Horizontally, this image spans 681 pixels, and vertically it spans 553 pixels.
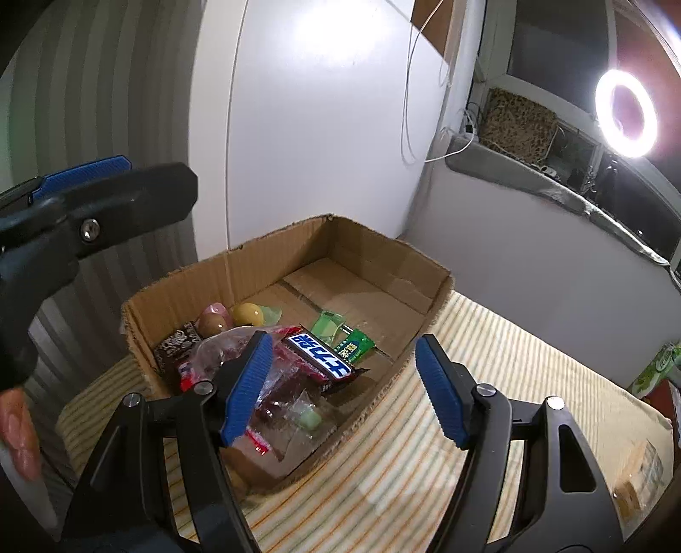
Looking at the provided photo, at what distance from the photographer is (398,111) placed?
0.39 m

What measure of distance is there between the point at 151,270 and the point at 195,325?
6.60 inches

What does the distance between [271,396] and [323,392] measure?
0.143ft

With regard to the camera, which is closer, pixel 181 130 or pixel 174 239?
pixel 181 130

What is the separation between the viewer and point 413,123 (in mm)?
463

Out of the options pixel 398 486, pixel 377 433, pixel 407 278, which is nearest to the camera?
pixel 398 486

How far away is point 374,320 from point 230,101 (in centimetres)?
23.3

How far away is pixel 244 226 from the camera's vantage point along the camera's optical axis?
24.2 centimetres

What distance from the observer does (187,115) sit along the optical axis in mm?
134

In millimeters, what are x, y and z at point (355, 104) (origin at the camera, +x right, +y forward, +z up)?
(18, 293, 214)

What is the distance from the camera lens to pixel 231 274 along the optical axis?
0.22 m

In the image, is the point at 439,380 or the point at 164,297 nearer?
the point at 439,380

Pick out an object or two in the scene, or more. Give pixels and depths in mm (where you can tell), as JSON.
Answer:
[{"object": "dark brown packet", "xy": [176, 342], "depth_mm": 173}, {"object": "green pack", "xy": [657, 365]}, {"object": "open cardboard box", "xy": [383, 255], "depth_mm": 281}]

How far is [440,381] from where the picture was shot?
8.1 centimetres

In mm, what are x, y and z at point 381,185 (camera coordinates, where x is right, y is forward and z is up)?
(75, 478, 159)

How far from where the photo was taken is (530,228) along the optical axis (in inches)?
21.64

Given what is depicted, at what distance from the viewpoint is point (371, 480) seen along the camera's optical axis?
0.13 metres

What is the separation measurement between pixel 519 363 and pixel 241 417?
28.6 cm
